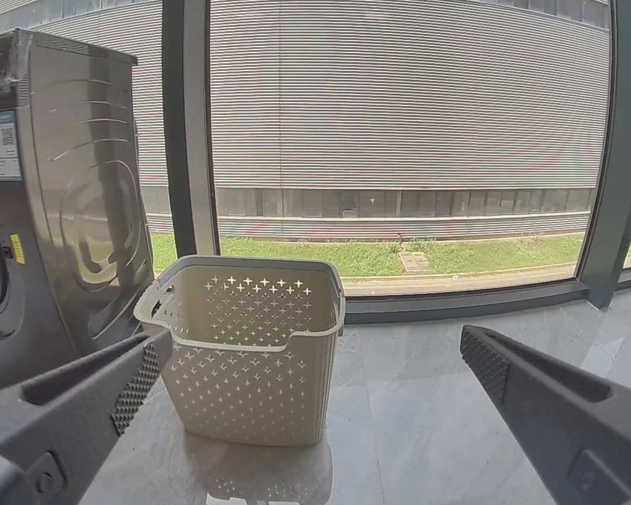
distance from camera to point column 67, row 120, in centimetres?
Roughly 43.1 centimetres.
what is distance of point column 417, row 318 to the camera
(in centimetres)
105.2 centimetres.
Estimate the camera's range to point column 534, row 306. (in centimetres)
Point column 534, row 306 sits about 105.7 centimetres away.
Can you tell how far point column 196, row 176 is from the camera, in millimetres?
796 millimetres.
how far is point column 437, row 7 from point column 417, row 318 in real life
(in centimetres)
Somewhere around 98.1 centimetres.
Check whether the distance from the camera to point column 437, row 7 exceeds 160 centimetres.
no
